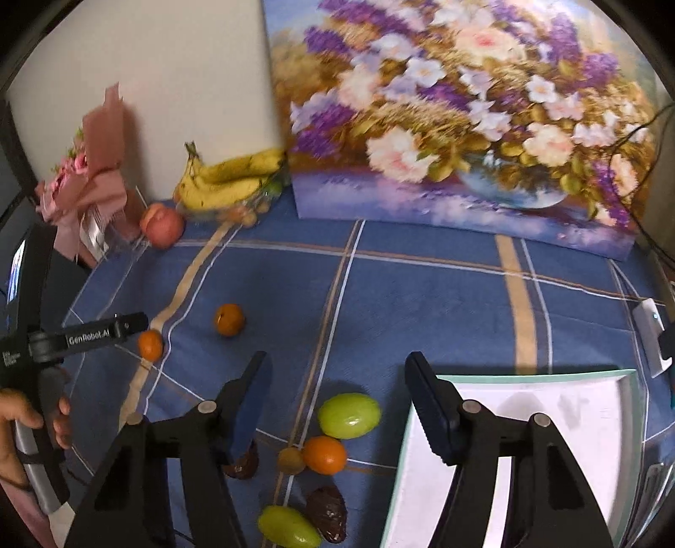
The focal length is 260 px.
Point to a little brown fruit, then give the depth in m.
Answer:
(291, 460), 0.175 m

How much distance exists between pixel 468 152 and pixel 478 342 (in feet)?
0.717

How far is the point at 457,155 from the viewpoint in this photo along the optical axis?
25.6cm

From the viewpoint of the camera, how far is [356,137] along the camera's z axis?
0.912ft

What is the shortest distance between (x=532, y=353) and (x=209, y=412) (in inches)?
10.74

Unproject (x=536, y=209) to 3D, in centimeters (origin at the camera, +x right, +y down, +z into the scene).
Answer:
(26.9, -10.8, 25.9)

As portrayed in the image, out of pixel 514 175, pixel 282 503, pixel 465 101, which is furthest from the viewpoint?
pixel 514 175

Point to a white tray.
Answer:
(549, 404)

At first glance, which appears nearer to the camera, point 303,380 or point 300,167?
point 303,380

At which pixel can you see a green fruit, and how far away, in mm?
[349,415], 182 mm

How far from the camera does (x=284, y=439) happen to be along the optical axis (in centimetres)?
20.3

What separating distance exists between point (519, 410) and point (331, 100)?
15.35 inches

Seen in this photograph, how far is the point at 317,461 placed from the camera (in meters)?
0.167

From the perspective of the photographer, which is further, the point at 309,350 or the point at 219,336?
the point at 219,336

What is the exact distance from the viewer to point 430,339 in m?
0.235

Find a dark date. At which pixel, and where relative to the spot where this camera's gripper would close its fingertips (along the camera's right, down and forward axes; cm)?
[326,512], offset (-0.8, 12.9, 1.0)

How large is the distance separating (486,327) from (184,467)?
0.264m

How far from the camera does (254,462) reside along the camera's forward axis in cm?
18.0

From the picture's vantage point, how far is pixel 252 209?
372 millimetres

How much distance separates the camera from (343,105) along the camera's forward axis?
0.253 metres

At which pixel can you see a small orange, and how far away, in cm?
(325, 454), 16.8 cm

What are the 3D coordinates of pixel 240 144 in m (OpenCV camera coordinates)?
(-0.170, -0.257, 0.385)
